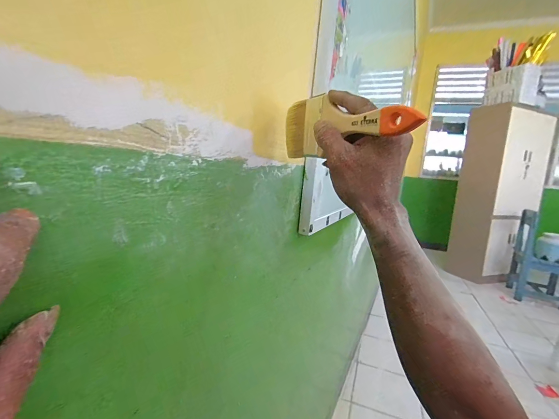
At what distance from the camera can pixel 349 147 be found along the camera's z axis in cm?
28.8

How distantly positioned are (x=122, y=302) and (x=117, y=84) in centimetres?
16.1

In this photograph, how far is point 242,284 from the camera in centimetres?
38.8

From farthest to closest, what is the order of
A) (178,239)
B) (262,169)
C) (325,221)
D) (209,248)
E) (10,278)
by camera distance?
(325,221), (262,169), (209,248), (178,239), (10,278)

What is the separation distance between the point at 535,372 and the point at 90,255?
2.41 metres

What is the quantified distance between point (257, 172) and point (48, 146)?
0.24 metres

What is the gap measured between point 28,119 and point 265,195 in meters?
0.28

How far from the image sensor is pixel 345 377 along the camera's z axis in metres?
1.33

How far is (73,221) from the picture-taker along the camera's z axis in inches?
7.20

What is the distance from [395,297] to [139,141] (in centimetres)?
28.6

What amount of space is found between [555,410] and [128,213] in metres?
2.08

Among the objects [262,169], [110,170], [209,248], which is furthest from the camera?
[262,169]

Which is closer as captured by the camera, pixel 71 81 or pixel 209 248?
pixel 71 81

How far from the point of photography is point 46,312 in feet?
0.54

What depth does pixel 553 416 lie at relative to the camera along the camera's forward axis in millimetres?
1336

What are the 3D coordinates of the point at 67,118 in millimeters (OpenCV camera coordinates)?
(-125, -54, 171)

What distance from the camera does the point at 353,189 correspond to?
0.29 metres

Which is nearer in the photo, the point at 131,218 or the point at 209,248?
the point at 131,218

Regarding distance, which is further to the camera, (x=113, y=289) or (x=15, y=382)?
(x=113, y=289)

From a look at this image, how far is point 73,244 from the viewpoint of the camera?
0.607 feet

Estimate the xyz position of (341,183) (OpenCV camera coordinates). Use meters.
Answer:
(0.063, -0.026, 0.296)

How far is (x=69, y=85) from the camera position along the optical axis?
0.557 feet

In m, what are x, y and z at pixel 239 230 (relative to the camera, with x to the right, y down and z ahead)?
(-0.050, 0.027, 0.362)
